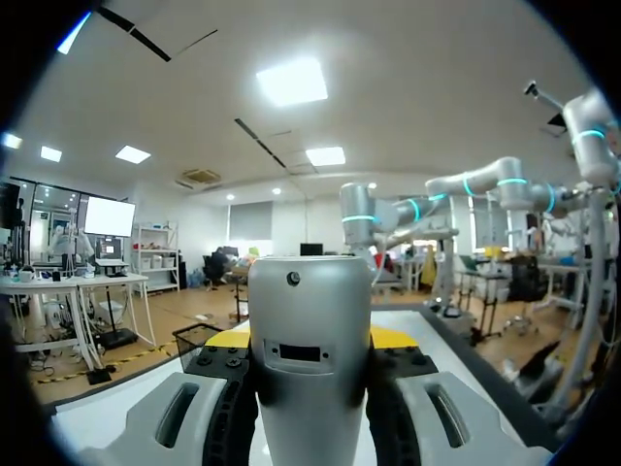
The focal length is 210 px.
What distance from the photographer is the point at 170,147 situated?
244.3cm

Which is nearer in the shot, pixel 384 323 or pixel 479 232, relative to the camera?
pixel 384 323

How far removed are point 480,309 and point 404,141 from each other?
2.892m

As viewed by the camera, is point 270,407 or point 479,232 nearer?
point 270,407

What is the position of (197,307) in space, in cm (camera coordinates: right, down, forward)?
(-205.7, 117.4, 303.7)

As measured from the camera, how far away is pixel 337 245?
5.108 meters

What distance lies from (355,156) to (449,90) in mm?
2098

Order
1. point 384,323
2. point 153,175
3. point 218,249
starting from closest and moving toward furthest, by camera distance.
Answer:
point 384,323 → point 153,175 → point 218,249

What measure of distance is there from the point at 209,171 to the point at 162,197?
65.32 inches

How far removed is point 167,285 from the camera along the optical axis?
3.745m

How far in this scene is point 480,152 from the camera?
250.1 centimetres

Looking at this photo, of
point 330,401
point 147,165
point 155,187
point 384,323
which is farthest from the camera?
point 155,187

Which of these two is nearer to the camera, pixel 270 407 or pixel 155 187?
pixel 270 407

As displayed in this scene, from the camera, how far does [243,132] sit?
2480 millimetres

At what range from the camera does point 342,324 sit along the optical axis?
0.068 meters

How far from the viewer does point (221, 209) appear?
5768 mm

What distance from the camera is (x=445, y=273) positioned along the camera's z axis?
2.021 metres

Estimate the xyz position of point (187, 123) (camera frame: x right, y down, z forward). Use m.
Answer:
(-1.686, -1.540, 2.012)

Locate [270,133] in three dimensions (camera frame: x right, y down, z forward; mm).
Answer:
(-636, -1509, 2587)

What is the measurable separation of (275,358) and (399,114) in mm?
2776

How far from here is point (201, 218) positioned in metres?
5.098

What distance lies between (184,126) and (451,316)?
3.940 m

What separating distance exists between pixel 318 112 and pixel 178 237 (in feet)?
13.768
